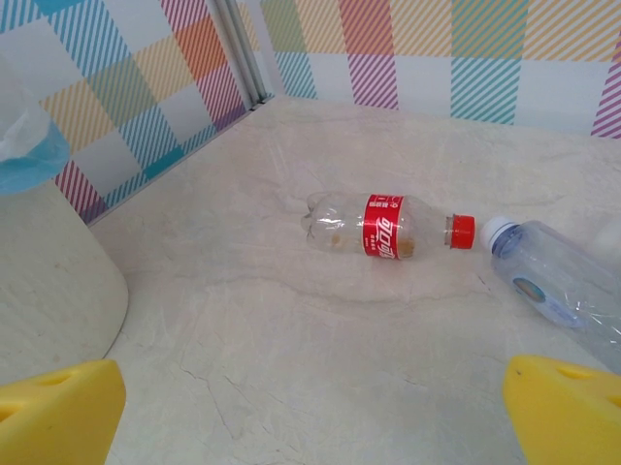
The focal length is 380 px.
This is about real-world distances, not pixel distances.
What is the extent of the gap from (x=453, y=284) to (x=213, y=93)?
61.6cm

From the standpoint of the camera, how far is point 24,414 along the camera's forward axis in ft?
0.215

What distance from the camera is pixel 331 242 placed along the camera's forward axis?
385 mm

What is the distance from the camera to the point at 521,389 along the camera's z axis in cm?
8.7

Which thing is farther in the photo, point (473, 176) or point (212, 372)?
point (473, 176)

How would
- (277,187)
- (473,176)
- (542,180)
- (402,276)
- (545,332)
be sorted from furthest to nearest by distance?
(277,187) > (473,176) > (542,180) > (402,276) > (545,332)

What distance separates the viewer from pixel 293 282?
39.0cm

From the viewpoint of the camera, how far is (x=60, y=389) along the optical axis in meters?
0.073

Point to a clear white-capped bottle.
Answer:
(553,281)

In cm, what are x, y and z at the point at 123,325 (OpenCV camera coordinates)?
(-19.6, 9.8, 40.7)

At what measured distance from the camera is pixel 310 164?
21.39 inches

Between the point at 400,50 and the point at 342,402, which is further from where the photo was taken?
the point at 400,50

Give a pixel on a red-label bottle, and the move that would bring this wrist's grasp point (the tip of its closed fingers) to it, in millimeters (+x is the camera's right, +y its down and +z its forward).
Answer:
(388, 225), offset (72, -43, 246)

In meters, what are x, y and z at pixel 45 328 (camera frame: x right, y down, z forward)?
(-0.223, 0.081, 0.323)

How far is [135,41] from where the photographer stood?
623mm

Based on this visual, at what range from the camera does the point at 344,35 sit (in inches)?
23.18

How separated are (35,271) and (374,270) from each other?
29.6 centimetres

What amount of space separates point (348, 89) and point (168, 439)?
1.875 ft

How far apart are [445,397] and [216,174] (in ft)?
1.471
